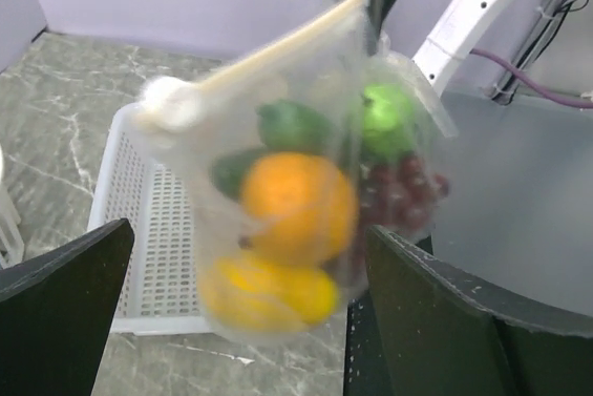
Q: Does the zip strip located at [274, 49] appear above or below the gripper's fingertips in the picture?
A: Above.
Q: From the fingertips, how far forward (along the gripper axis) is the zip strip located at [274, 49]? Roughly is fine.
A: Approx. 0.05 m.
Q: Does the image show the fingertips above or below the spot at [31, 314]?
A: Above.
